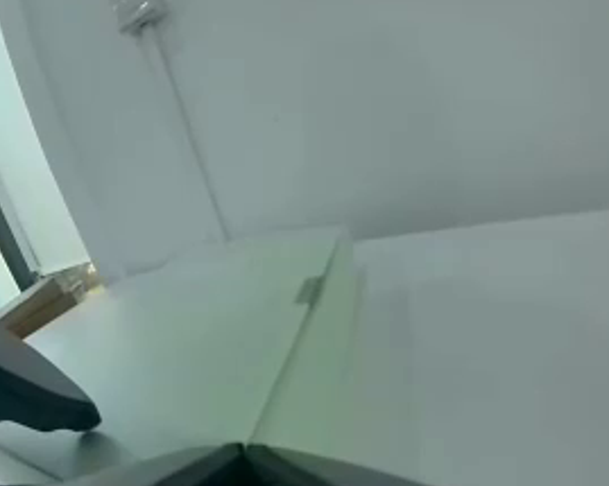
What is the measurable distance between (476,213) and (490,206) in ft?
0.07

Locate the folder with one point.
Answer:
(200, 306)

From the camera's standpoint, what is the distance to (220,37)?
0.50 meters

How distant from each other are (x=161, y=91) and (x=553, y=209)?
2.195 feet

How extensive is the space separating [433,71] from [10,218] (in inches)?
68.90

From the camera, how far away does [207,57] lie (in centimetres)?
52.0

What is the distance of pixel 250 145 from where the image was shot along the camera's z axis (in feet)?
1.83

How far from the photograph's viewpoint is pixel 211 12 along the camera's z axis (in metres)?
0.49

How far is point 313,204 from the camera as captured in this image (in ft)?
1.85

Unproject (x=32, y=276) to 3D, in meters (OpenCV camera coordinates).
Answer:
(-1.315, 0.142, 1.323)

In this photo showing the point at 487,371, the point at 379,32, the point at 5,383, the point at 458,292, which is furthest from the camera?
the point at 379,32

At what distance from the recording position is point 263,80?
51.5 cm

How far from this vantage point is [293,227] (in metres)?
0.59

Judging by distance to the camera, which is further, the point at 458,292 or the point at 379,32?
the point at 379,32

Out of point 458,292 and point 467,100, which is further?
point 467,100

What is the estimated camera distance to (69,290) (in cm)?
71.5

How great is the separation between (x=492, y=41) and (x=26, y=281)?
1890mm

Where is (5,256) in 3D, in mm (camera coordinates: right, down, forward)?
(-1404, 34, 1233)
